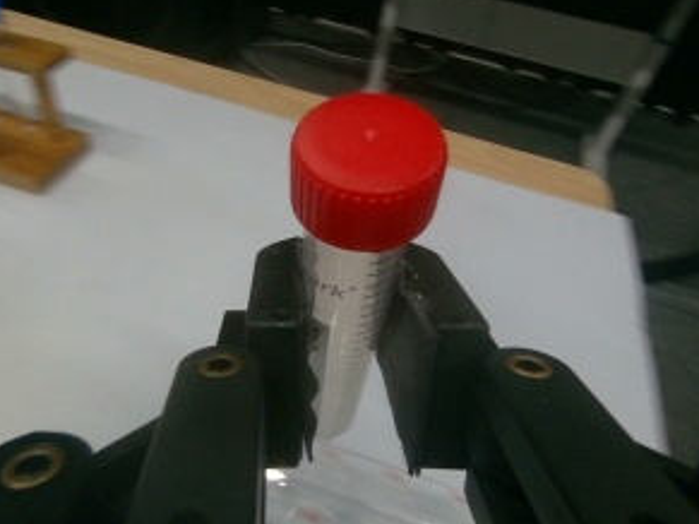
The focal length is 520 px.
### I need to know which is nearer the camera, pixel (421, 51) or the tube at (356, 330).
The tube at (356, 330).

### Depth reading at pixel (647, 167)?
178.9 cm.

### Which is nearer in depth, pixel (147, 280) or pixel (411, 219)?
Pixel (411, 219).

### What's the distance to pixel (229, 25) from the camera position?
164.9 cm.

